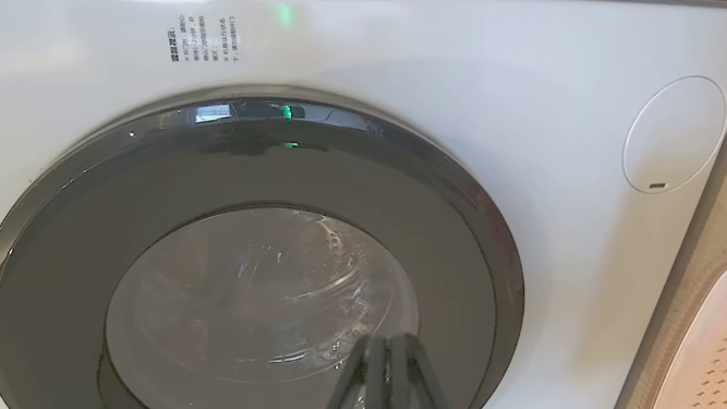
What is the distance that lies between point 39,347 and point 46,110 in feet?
0.67

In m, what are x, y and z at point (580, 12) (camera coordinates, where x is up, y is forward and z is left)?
(0.153, 0.439, -0.174)

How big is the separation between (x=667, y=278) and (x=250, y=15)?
1.611 ft

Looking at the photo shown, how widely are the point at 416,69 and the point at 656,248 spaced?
313 millimetres

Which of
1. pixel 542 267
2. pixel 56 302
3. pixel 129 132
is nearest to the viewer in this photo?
pixel 129 132

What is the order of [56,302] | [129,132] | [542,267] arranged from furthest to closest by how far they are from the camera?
[542,267] → [56,302] → [129,132]

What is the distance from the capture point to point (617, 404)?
0.65 m

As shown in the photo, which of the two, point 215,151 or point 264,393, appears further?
point 264,393

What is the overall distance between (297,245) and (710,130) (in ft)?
1.31

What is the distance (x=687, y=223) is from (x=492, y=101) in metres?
0.25

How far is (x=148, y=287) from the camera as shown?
49.2cm

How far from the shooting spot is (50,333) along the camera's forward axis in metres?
0.46

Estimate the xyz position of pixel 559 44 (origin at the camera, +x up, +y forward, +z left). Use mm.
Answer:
(130, 444, -159)

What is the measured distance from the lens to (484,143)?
0.47 meters

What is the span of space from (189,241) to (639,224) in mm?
429

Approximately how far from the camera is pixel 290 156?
416mm

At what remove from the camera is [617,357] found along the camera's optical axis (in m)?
0.59

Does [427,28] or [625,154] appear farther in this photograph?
[625,154]

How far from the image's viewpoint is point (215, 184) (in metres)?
0.43

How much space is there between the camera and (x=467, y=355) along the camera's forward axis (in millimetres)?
519

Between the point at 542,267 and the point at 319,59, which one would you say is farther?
the point at 542,267

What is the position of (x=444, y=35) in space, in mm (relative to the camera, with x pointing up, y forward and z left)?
(131, 433, -63)

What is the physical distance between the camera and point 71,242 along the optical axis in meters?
0.43
